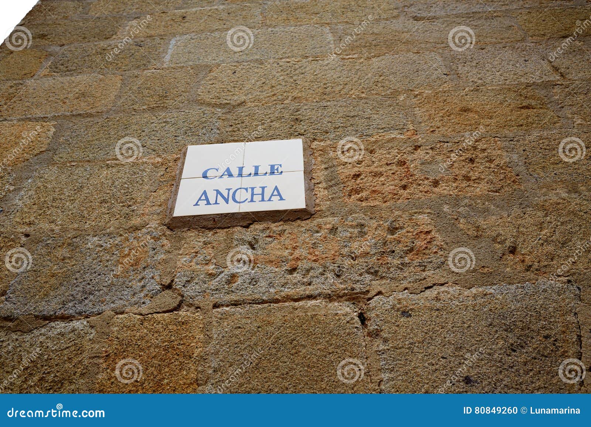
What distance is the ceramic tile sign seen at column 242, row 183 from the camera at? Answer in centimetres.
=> 113 centimetres
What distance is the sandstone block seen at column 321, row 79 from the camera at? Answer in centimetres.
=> 140 centimetres
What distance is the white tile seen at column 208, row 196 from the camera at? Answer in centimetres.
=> 112 centimetres
